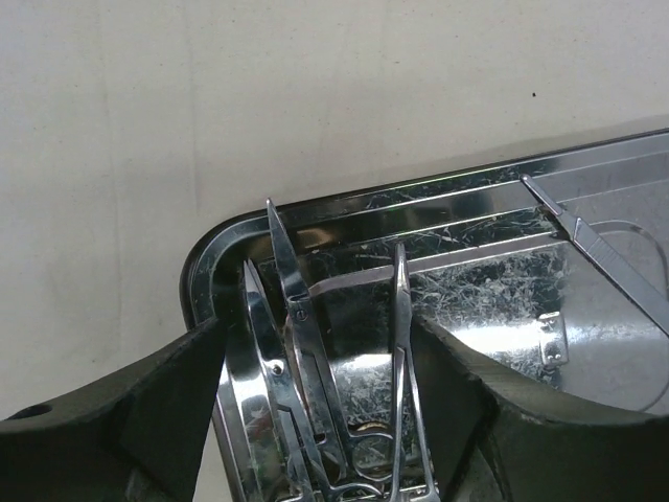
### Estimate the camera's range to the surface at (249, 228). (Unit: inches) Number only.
6.6

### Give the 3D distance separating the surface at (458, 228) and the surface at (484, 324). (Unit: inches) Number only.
1.7

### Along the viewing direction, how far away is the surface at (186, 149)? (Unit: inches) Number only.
6.6

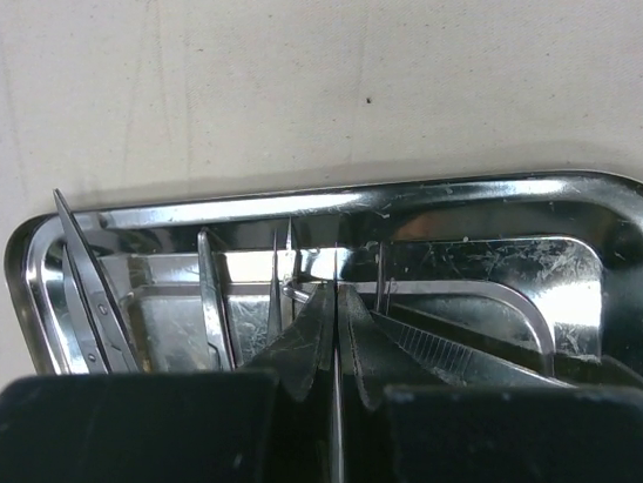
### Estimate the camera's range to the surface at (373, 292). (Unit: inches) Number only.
6.1

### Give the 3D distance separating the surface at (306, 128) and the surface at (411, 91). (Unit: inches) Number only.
1.3

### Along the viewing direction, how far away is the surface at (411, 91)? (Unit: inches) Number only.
5.2

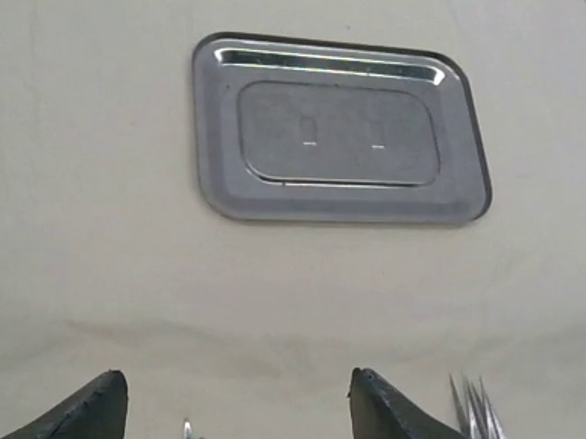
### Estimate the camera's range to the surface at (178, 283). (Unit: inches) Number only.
16.1

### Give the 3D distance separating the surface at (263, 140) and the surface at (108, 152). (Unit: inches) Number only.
4.6

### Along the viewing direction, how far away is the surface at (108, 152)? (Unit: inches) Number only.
17.1

